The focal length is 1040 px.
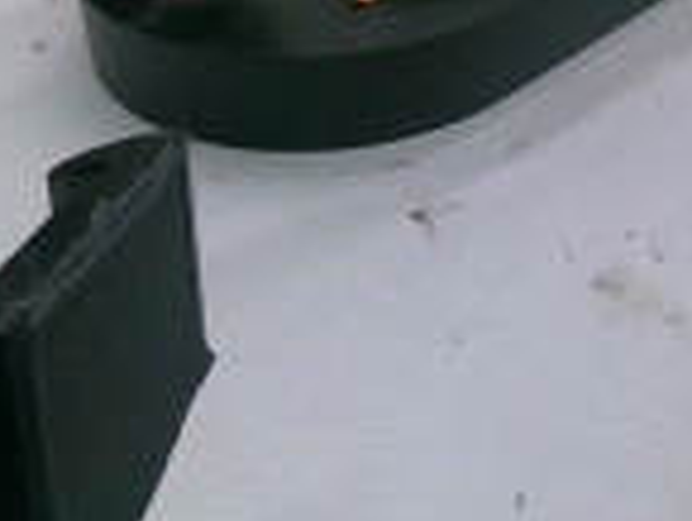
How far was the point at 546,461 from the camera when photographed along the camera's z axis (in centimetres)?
20.2

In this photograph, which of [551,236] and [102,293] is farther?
[551,236]

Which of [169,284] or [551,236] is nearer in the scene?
[169,284]

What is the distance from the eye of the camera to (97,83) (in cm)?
32.3

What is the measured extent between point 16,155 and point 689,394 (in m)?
0.192

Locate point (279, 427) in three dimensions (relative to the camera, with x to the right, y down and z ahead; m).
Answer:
(-0.013, 0.033, 0.215)

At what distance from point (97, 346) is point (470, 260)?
17.3 cm

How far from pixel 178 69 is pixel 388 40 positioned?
7.9 centimetres

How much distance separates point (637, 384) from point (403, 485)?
0.054 metres

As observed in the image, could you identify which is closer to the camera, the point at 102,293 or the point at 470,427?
the point at 102,293

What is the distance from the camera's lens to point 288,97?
0.274 metres

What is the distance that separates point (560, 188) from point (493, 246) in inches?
1.14

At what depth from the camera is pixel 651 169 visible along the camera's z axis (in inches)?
10.55

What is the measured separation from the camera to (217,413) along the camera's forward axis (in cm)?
21.9

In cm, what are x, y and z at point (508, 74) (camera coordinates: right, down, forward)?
(4.7, -5.4, 29.4)

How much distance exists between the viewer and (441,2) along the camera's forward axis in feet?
1.135

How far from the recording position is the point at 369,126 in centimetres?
28.2

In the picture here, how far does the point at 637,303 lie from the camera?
0.231m

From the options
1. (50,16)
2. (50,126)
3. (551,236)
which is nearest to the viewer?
(551,236)

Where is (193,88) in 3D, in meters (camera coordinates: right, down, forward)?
(-0.040, -0.046, 0.282)

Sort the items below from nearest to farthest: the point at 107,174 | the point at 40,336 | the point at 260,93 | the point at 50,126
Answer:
1. the point at 40,336
2. the point at 107,174
3. the point at 260,93
4. the point at 50,126

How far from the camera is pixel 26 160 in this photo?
295 millimetres

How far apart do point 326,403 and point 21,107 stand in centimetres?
15.3
